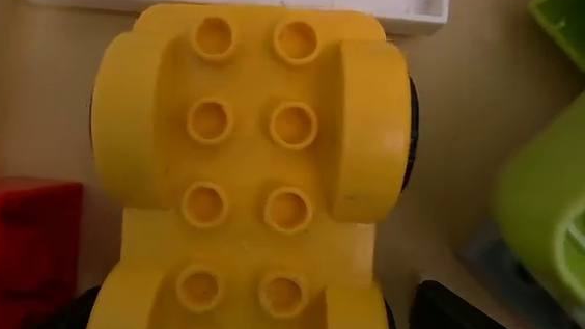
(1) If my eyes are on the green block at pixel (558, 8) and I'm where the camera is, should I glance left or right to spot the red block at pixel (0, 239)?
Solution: Left
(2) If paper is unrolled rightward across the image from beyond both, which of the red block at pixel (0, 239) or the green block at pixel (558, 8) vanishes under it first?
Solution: The red block
